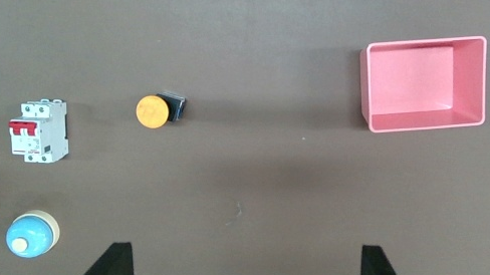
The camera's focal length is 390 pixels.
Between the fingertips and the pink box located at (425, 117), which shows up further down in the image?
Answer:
The fingertips.
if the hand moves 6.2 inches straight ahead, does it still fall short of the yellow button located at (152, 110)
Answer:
Yep.
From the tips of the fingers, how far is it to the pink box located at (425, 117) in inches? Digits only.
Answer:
16.2
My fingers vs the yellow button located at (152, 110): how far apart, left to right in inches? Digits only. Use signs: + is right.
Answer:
-5.2
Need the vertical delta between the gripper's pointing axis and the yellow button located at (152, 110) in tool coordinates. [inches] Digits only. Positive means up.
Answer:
+1.1
